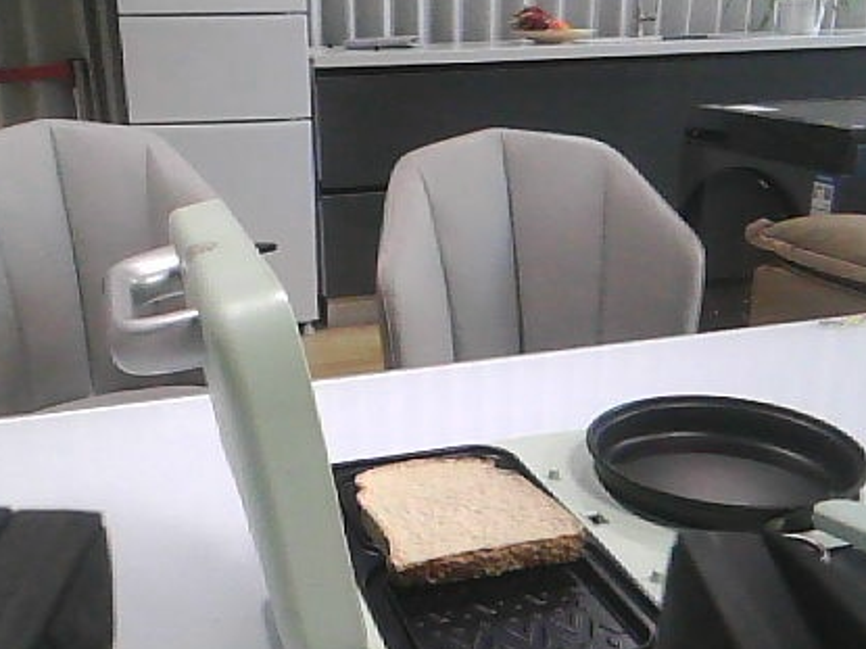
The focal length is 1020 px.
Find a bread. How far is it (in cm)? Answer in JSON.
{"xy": [447, 518], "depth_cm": 55.9}
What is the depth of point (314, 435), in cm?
37.5
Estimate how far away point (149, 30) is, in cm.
313.0
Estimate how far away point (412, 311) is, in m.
1.395
